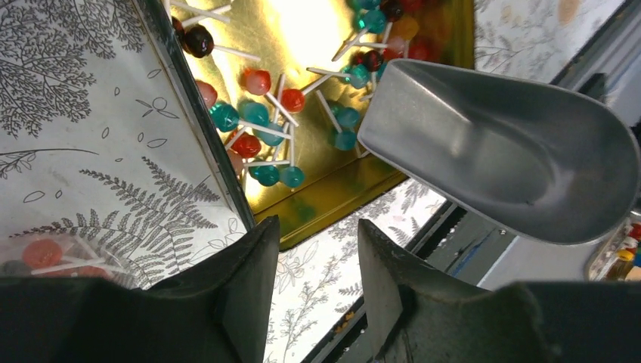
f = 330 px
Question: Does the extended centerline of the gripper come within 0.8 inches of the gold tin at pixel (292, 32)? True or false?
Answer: false

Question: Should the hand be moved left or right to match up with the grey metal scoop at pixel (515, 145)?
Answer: right

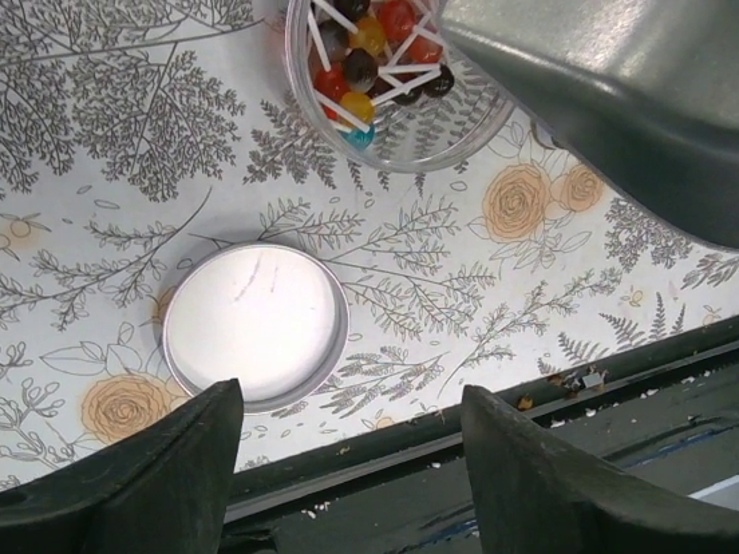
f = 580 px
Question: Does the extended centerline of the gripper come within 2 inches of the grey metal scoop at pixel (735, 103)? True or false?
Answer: false

